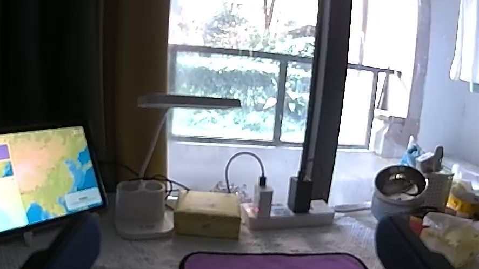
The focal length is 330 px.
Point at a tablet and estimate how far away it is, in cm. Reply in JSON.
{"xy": [40, 175], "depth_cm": 49.9}
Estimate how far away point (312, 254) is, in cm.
53.1
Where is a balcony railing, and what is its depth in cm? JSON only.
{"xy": [271, 83], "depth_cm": 81.4}
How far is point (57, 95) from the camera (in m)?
0.590
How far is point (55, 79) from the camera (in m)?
0.580
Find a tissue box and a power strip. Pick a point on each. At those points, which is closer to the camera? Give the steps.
Tissue box: pixel (211, 214), depth ~ 56.2 cm
Power strip: pixel (319, 214), depth ~ 64.9 cm
Depths: 56.2 < 64.9
Answer: tissue box
